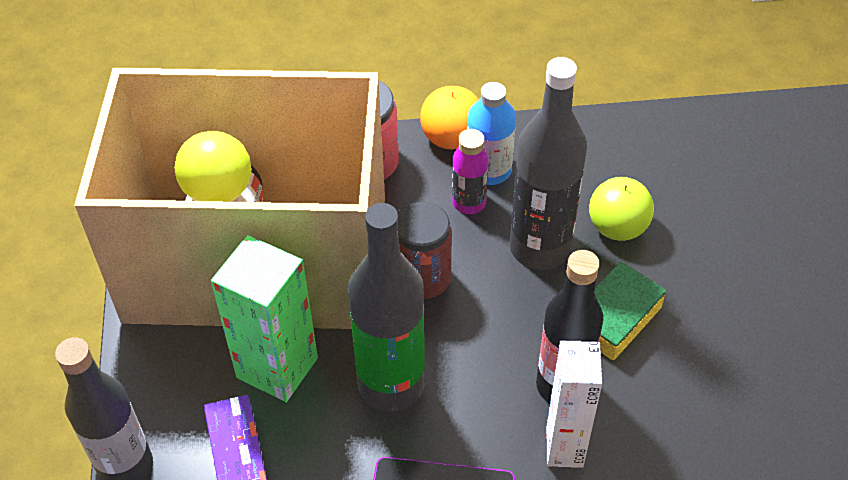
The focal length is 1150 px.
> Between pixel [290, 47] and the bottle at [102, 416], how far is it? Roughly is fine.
5 feet
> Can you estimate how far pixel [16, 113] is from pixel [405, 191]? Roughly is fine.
4 feet
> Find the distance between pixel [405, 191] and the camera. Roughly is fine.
5 feet
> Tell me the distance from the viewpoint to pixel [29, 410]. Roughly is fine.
7 feet
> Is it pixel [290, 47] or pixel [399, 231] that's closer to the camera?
pixel [399, 231]
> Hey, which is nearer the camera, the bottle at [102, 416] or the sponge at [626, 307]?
the bottle
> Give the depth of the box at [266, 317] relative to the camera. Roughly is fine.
4 feet
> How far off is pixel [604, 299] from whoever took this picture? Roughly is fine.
4 feet
